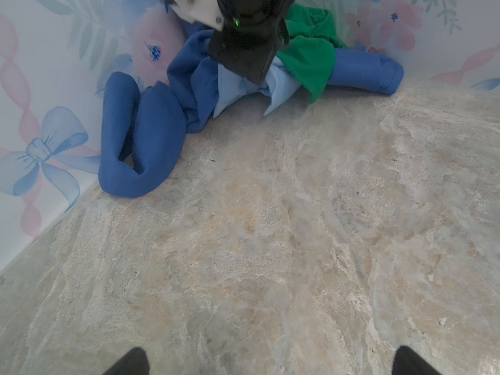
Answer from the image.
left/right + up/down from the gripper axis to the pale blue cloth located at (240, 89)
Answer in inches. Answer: Shift 1.8 in to the left and 2.8 in up.
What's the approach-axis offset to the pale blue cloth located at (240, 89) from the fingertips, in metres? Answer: About 0.392 m.
